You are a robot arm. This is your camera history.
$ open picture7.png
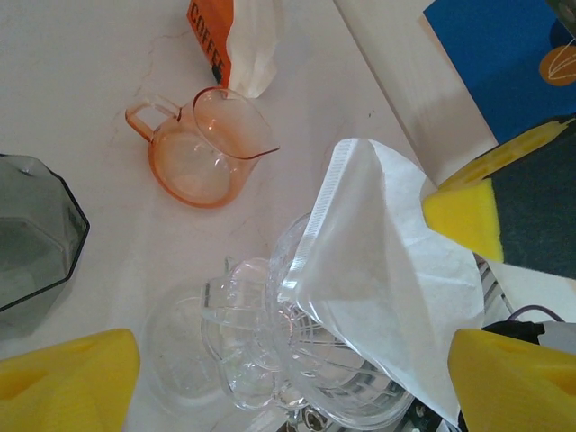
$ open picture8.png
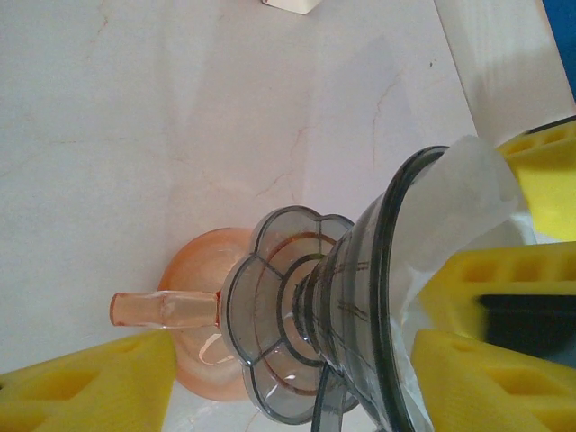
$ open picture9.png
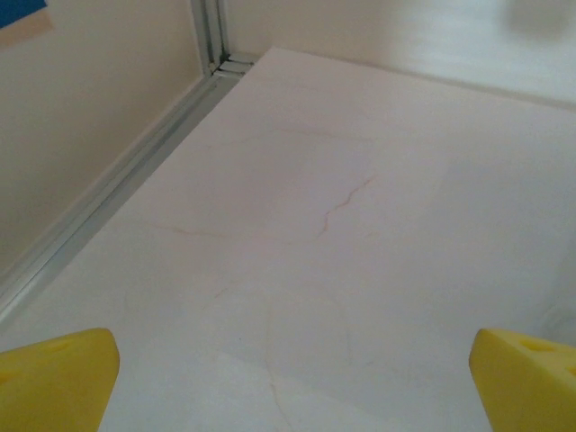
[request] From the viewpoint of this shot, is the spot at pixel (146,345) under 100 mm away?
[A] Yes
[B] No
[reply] [B]
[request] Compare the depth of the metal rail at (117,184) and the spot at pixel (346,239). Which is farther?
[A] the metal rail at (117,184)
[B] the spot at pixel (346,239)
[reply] [A]
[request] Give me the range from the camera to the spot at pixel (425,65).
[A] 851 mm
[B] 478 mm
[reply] [B]
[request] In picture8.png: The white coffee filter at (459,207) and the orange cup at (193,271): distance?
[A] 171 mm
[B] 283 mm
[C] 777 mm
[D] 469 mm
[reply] [A]
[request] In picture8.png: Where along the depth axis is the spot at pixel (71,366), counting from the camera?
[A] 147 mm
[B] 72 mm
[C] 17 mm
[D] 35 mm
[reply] [B]
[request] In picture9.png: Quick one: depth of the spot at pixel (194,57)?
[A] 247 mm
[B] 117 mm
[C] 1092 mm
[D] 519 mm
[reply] [D]
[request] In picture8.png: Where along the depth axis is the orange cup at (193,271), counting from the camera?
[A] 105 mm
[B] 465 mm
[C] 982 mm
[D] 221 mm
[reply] [D]
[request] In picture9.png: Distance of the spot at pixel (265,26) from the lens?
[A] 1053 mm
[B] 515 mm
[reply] [B]
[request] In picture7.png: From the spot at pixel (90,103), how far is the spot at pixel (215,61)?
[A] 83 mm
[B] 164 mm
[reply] [B]
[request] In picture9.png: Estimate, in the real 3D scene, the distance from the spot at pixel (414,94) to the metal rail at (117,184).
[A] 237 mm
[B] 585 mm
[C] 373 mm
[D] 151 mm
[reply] [C]
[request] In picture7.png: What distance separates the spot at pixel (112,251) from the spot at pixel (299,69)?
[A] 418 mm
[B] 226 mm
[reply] [A]
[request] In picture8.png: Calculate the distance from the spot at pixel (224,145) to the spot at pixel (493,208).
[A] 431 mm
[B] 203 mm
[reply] [B]
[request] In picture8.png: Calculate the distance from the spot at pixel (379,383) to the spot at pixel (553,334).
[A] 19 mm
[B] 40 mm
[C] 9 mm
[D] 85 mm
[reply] [B]
